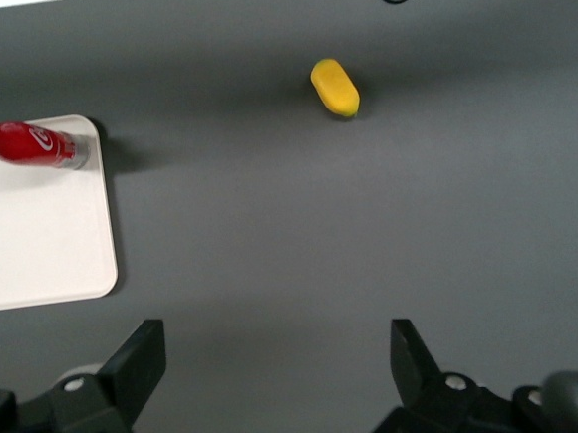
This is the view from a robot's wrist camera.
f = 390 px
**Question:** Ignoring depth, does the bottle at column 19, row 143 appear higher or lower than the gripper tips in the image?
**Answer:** Higher.

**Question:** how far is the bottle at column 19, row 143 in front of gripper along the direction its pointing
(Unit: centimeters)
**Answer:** 28.6cm.

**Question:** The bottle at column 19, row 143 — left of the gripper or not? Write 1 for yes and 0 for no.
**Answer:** 1

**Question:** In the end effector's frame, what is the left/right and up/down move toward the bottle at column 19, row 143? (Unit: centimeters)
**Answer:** 30.7cm left and 7.5cm up.

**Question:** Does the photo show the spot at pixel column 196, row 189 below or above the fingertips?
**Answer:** Above.

